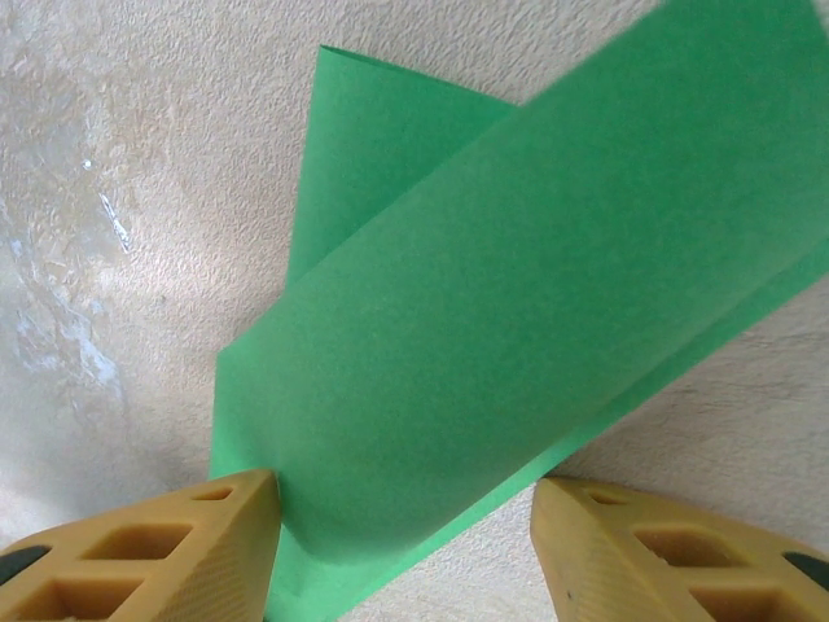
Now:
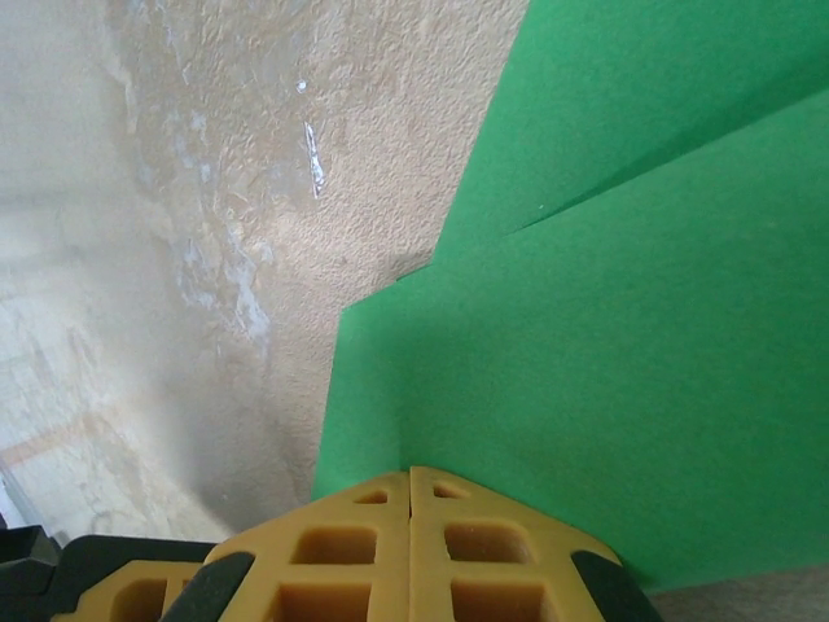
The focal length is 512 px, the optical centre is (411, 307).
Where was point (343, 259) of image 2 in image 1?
[163, 297]
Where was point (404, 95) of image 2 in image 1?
[172, 163]
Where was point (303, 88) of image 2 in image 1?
[89, 166]
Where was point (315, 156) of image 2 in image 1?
[115, 218]
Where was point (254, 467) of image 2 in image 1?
[138, 499]
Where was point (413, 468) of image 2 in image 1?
moved
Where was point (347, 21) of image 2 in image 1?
[111, 111]
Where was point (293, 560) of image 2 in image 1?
on the gripper
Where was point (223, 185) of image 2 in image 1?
[38, 256]
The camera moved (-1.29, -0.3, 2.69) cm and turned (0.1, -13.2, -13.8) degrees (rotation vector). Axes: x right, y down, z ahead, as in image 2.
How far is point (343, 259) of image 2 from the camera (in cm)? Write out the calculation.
Same point in image 1: (163, 297)
Lens distortion: small
With the camera's turn undone = (163, 297) rotated by (-0.1, 13.2, 13.8) degrees = (304, 258)
Disparity in x = 304 - 343 = -39 px
Pixels from centre = 304 - 411 = -107 px
Depth = (focal length * move right - pixels from centre * move ahead) / disparity = (512 * (-1.29) - (-107) * 2.69) / (-39) = (-660.48 - (-287.83)) / (-39) = -372.65 / (-39) = 9.6 cm
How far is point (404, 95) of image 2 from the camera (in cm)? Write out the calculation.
Same point in image 1: (172, 163)
Lens distortion: small
With the camera's turn undone = (172, 163) rotated by (-0.1, 13.2, 13.8) degrees = (340, 138)
Disparity in x = 340 - 404 = -64 px
Pixels from centre = 340 - 411 = -71 px
Depth = (focal length * move right - pixels from centre * move ahead) / disparity = (512 * (-1.29) - (-71) * 2.69) / (-64) = (-660.48 - (-190.99)) / (-64) = -469.49 / (-64) = 7.3 cm
